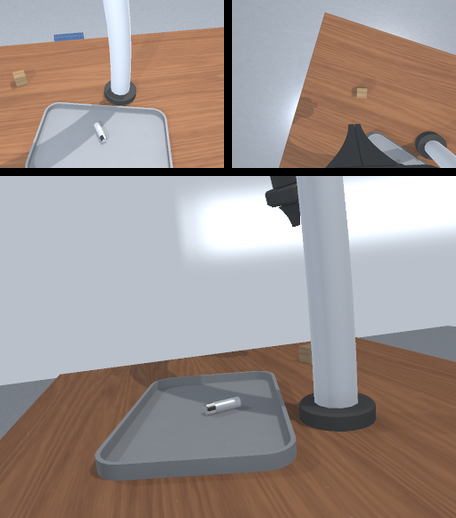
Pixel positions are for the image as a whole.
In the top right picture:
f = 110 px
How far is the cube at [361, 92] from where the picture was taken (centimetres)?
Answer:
about 33.6 centimetres
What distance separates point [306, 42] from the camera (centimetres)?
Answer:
about 123.9 centimetres
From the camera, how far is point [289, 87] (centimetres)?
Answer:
about 130.7 centimetres
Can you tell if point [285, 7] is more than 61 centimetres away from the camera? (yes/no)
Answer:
yes
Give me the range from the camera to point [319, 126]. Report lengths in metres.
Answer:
about 0.390 metres
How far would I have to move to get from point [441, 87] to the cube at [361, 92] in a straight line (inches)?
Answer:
about 10.3 inches
